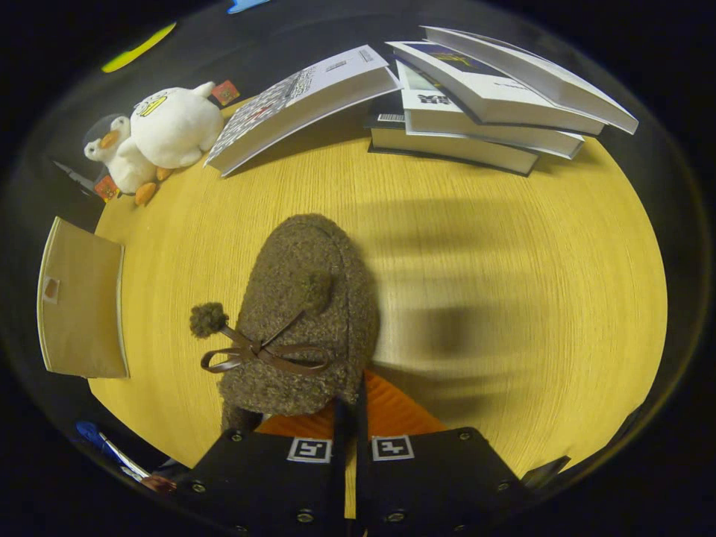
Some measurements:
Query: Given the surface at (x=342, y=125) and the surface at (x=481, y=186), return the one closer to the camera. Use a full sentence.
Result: Depth-wise, of the surface at (x=342, y=125) and the surface at (x=481, y=186), the nearer is the surface at (x=481, y=186).
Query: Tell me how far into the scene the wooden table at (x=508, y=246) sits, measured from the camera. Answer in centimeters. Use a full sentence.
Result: The z-distance from the camera to the wooden table at (x=508, y=246) is 16.8 cm.
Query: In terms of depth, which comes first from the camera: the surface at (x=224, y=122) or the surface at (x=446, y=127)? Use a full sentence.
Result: Depth-wise, of the surface at (x=224, y=122) and the surface at (x=446, y=127), the nearer is the surface at (x=446, y=127).
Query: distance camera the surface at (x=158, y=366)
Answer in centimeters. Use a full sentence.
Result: Relative to the camera, the surface at (x=158, y=366) sits at a depth of 21.6 cm.
